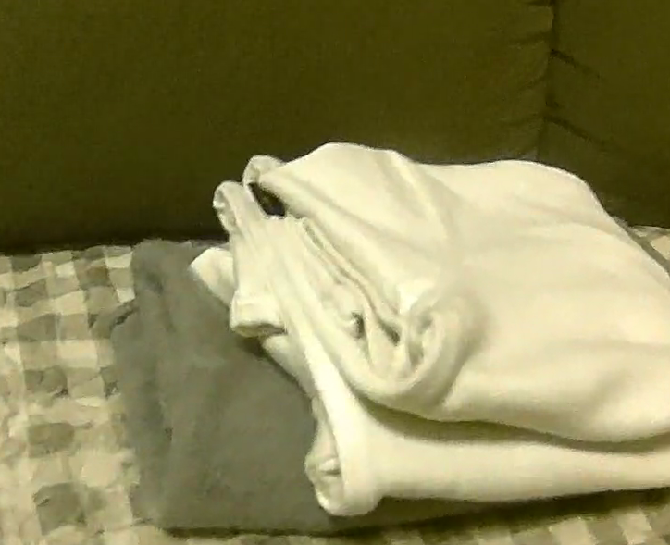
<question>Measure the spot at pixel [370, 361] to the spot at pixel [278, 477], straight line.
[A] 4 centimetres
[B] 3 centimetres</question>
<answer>[A]</answer>
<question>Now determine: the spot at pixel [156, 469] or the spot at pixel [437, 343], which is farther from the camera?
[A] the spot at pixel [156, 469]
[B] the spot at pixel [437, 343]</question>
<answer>[A]</answer>
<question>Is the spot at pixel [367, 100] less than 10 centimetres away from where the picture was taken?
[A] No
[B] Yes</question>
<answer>[A]</answer>
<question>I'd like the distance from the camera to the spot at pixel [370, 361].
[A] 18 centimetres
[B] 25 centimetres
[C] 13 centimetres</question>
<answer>[A]</answer>
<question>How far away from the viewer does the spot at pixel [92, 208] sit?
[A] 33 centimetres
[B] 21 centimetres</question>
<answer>[A]</answer>
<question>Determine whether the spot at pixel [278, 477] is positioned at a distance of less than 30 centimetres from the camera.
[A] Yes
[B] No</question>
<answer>[A]</answer>
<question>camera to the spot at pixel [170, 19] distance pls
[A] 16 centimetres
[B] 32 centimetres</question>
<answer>[B]</answer>
